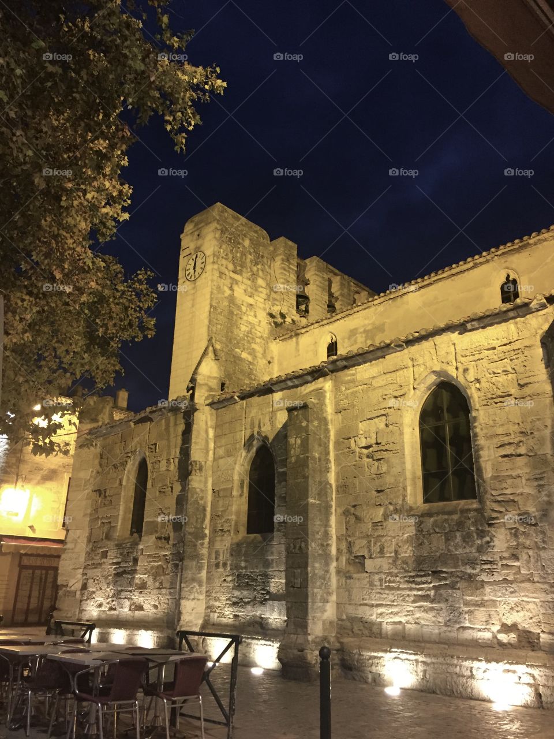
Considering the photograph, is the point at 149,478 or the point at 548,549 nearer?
the point at 548,549

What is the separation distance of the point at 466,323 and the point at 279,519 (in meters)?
5.12

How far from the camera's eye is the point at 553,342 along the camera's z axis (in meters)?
7.98

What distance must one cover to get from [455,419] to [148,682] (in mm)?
5992

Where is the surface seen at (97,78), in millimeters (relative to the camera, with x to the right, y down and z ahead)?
(-2089, -3388, 6434)

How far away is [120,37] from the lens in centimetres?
614

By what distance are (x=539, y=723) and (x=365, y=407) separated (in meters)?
5.35

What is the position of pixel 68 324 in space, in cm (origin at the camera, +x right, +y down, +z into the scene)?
(-330, -72, 873)

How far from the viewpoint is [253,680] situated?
877cm

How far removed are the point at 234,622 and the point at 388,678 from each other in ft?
12.4

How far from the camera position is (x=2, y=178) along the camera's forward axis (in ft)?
21.5

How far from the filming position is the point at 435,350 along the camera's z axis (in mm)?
9406

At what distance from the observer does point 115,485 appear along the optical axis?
14953 mm

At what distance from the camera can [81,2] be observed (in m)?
6.28

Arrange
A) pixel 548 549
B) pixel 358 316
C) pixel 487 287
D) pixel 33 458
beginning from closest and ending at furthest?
pixel 548 549 → pixel 487 287 → pixel 358 316 → pixel 33 458

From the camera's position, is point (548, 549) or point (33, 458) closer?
point (548, 549)

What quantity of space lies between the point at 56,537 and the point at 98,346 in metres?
12.9

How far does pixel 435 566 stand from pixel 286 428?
161 inches

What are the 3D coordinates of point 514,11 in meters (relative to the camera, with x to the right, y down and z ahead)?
(0.68, -1.03, 1.58)

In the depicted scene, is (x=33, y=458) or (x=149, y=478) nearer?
(x=149, y=478)

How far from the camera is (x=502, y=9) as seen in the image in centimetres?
159

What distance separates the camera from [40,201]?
22.8 ft

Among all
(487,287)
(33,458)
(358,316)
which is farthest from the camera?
(33,458)
